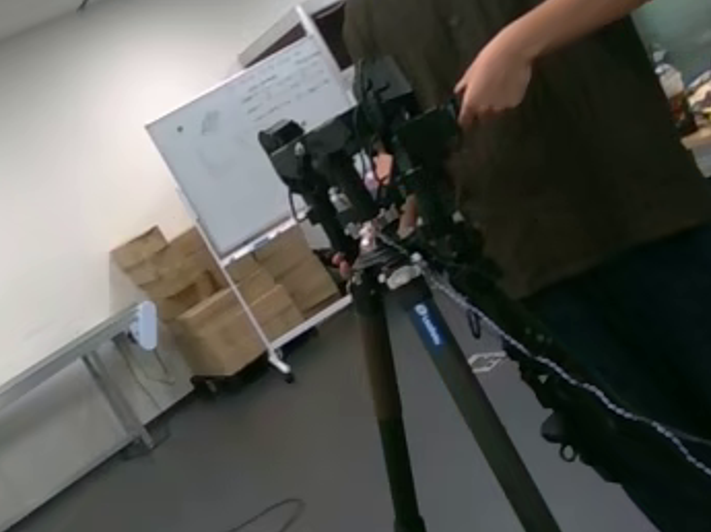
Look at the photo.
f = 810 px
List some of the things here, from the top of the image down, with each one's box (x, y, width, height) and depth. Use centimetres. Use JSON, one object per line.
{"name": "whiteboard", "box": [146, 37, 206, 219], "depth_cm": 463.1}
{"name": "brown cardboard box", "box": [111, 227, 56, 43], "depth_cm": 521.9}
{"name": "brown cardboard box", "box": [167, 227, 45, 33], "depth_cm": 528.7}
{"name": "brown cardboard box", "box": [173, 291, 91, 84], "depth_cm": 499.1}

